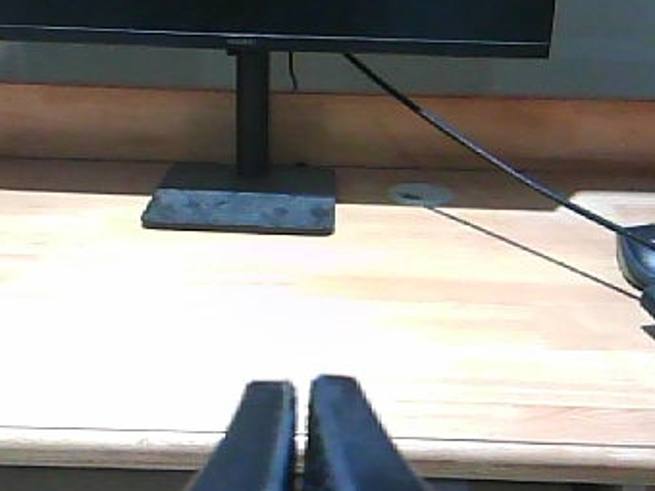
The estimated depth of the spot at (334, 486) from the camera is 9.1 centimetres.
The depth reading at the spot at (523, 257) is 80.4 centimetres.
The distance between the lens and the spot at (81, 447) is 53.9 centimetres.
